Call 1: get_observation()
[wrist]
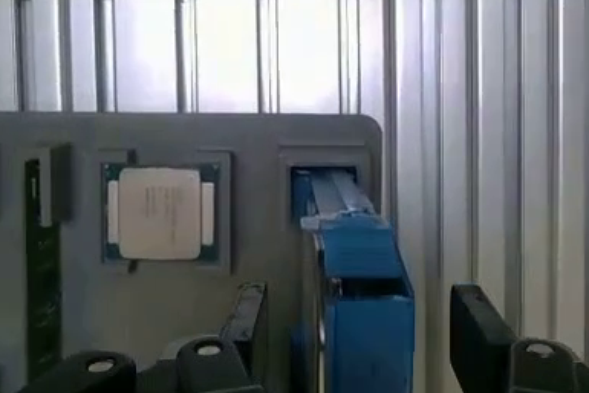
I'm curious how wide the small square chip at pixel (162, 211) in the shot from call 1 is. 0.050 meters
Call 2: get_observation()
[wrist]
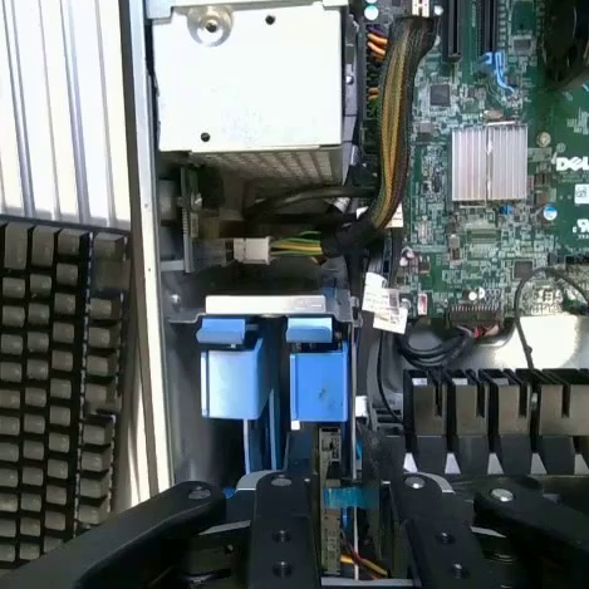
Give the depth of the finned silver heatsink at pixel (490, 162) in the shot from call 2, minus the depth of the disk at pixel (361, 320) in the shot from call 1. 0.161 meters
